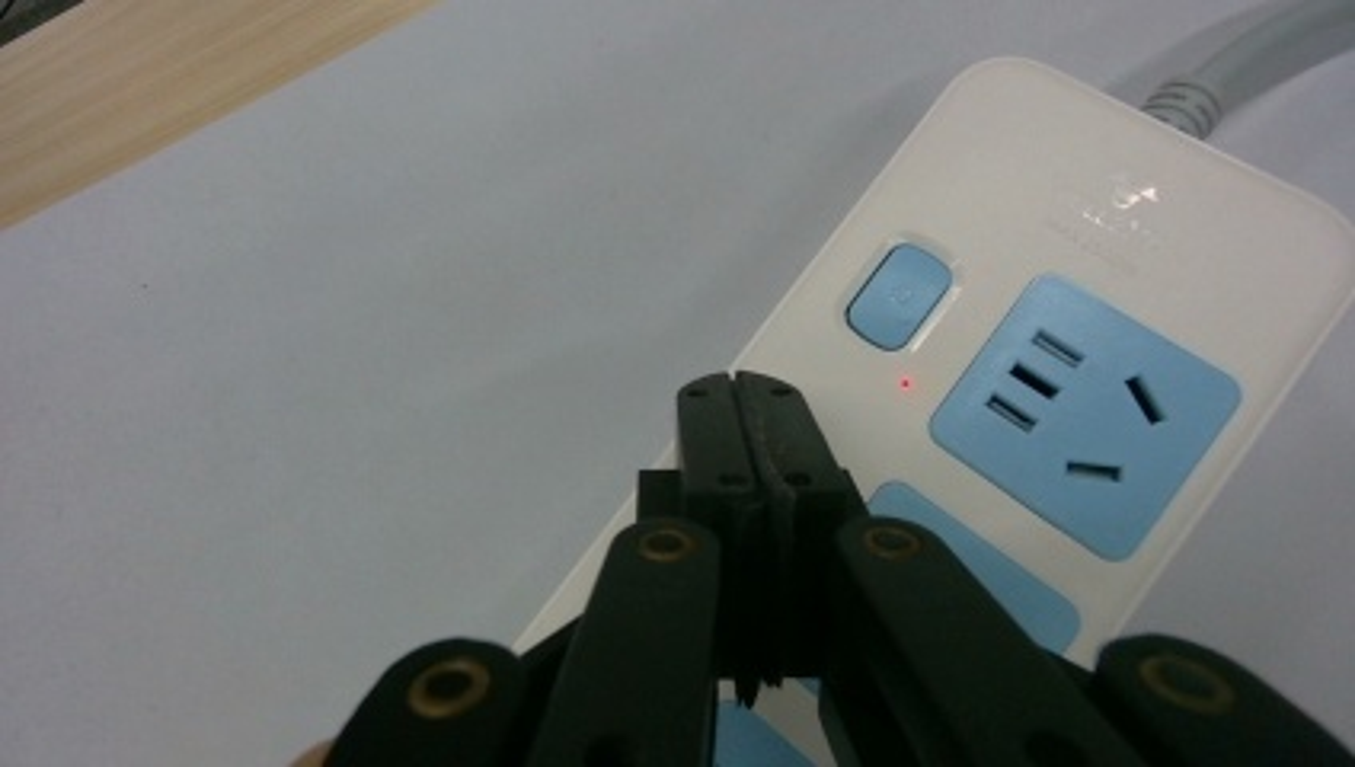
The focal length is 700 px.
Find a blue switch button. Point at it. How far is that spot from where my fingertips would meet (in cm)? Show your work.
Where the fingertips would meet: pixel (736, 430), depth: about 11.4 cm
Blue switch button: pixel (899, 295), depth: about 11.5 cm
Ahead = object depth - fingertip depth = 11.5 - 11.4 = 0.1 cm
Right of the fingertips: about 2.7 cm
Down from the fingertips: about -2.2 cm
Distance = sqrt(ahead^2 + right^2 + down^2) = sqrt(0.1^2 + 2.7^2 + (-2.2)^2) = 3.5 cm
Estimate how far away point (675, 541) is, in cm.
7.2
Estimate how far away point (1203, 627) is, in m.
0.123
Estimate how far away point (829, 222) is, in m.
0.152
